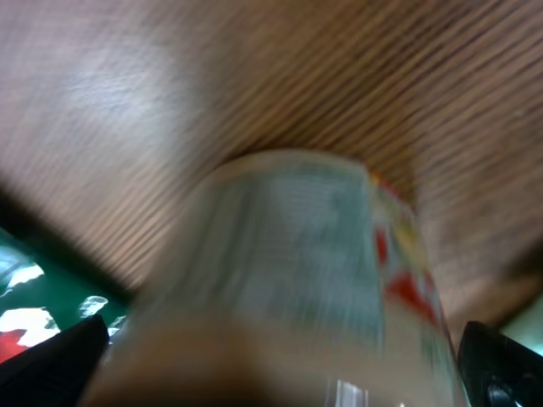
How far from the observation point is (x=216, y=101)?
0.088m

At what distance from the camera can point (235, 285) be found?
2.61 inches

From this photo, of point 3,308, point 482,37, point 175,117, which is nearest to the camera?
point 482,37

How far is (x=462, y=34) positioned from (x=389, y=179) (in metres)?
0.036

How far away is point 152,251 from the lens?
0.407 ft

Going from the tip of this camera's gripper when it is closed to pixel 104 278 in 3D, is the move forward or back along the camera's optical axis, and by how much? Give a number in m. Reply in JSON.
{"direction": "forward", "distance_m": 0.042}

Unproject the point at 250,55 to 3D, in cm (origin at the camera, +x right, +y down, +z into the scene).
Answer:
(-0.5, -3.2, 8.0)

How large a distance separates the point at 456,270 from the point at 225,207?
7.4cm

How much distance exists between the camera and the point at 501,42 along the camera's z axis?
0.231 ft

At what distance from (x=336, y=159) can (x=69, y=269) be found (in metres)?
0.106

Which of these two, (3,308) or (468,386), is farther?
(3,308)

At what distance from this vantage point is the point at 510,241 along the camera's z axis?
100 millimetres

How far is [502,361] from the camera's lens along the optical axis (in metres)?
0.074

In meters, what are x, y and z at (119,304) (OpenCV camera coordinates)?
(-0.057, 0.038, 0.140)

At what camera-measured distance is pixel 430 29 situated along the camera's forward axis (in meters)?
0.071

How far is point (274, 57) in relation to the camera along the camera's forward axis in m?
0.079

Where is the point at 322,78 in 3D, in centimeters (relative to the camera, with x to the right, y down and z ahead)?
(1.1, -2.8, 8.0)

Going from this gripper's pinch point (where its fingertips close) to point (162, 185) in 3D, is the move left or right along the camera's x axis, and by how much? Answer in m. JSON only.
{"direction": "left", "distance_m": 0.034}

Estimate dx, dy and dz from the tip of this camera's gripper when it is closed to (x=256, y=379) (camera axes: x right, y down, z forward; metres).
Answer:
(-0.005, -0.008, -0.040)

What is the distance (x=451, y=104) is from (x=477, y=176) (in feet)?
0.070

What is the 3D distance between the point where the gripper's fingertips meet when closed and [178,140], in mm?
58

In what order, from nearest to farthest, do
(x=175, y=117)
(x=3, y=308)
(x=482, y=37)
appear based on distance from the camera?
1. (x=482, y=37)
2. (x=175, y=117)
3. (x=3, y=308)

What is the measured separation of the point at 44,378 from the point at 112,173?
0.179 ft

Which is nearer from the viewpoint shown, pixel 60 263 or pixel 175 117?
pixel 175 117

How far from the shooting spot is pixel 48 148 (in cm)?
10.4

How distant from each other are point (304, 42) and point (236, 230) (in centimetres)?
4.2
